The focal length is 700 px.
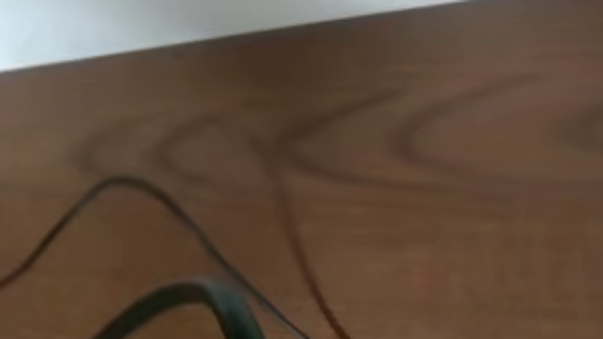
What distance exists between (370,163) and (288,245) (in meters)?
0.079

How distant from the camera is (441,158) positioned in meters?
0.462

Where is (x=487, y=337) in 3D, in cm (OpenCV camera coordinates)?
(10.7, 9.8, 40.1)

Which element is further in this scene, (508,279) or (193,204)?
(193,204)

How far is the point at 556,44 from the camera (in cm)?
46.3

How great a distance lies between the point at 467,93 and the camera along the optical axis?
0.474m

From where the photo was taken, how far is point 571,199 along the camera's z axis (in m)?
0.416

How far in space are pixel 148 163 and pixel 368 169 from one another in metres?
0.194

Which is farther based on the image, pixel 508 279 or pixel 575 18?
pixel 575 18

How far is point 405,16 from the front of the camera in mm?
523

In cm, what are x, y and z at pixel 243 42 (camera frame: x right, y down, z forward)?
(-4.8, -10.2, 58.3)

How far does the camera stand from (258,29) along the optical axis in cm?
57.8

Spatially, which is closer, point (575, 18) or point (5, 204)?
point (575, 18)

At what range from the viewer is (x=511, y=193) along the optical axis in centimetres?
43.3

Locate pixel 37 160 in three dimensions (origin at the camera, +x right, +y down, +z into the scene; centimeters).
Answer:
(-24.1, -0.7, 63.5)

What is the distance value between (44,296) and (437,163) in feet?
1.094

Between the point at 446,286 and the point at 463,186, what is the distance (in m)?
0.065

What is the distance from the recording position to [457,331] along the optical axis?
0.410 m

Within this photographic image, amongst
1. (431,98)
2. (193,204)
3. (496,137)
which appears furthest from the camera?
(193,204)

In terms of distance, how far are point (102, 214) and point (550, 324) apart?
356 millimetres

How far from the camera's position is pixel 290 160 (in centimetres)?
51.3

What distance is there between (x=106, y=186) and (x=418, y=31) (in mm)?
278

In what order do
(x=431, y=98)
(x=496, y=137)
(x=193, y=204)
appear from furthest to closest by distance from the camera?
1. (x=193, y=204)
2. (x=431, y=98)
3. (x=496, y=137)
